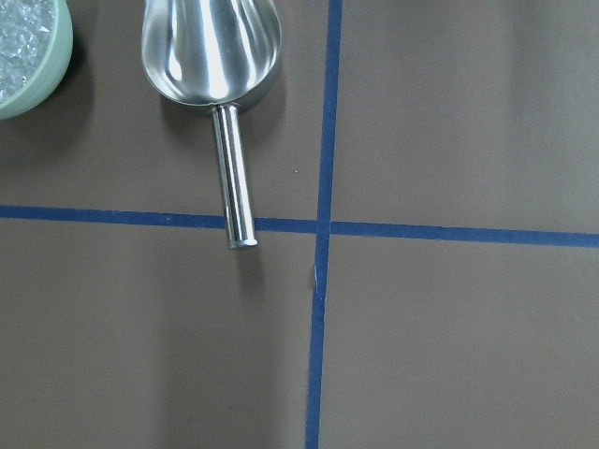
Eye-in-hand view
depth of the spot at pixel 504,400:
31.3 centimeters
estimated depth of the spot at pixel 167,41:
30.8 centimeters
viewer distance to the spot at pixel 197,430:
32.5 centimeters
the spot at pixel 254,362 distance from the spot at pixel 504,400:
18.5 centimeters
depth of the spot at pixel 254,362:
32.4 centimeters
depth at the spot at pixel 547,149:
31.8 centimeters
measured depth of the spot at pixel 351,222:
32.4 centimeters
